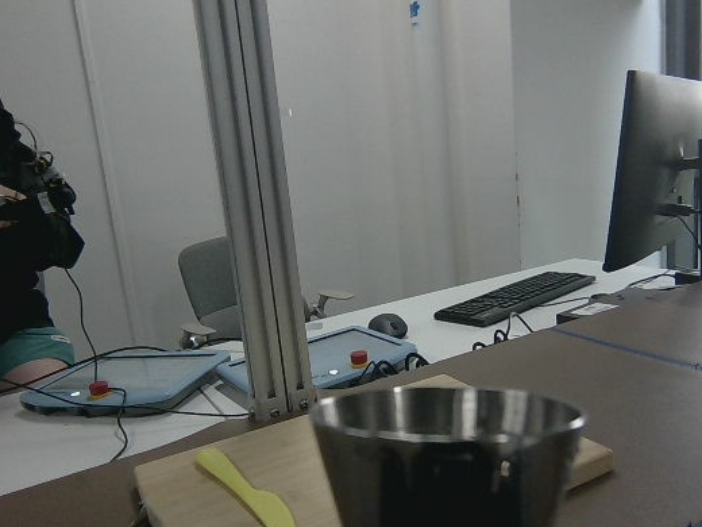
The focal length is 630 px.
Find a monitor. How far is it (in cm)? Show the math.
Position in the image: (663, 104)
Opposite edges: (647, 255), (669, 75)
Size in the image = sqrt((669 - 647)^2 + (255 - 75)^2) = 181 px
Real size: about 31.4 cm
Distance = focal length * real size / size in the image = 630 * 31.4 / 181 = 109.3 cm
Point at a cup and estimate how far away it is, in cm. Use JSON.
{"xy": [450, 476], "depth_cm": 17.8}
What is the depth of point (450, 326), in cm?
130.5
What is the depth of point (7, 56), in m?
2.102
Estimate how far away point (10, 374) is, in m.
1.248
